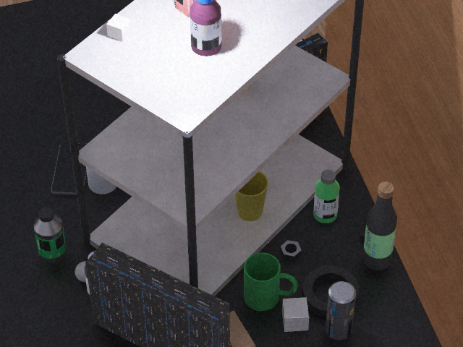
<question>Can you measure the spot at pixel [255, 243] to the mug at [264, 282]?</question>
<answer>0.18 meters.</answer>
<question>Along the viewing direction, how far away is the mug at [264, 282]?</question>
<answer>2.67 meters.</answer>
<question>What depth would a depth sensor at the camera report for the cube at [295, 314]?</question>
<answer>2.68 meters.</answer>
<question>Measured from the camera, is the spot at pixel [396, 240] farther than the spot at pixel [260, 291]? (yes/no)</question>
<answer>Yes.</answer>
